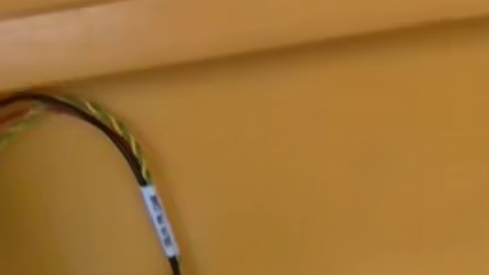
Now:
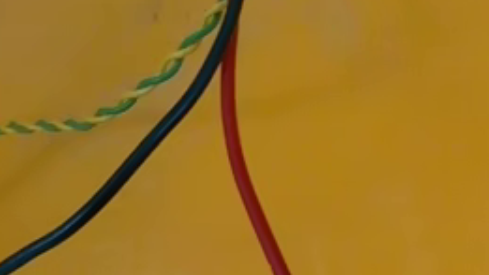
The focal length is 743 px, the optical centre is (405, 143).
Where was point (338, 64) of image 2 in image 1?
out of view
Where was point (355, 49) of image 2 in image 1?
out of view
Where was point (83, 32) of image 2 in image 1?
out of view
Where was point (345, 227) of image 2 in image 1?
out of view
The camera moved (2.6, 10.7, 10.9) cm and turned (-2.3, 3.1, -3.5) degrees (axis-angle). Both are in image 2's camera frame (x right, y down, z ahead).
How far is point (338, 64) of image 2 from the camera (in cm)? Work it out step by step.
In image 1: out of view, so can't triangulate
Depth by eye ≈ 15.5 cm
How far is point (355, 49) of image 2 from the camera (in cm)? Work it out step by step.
In image 1: out of view, so can't triangulate
Depth by eye ≈ 15.3 cm
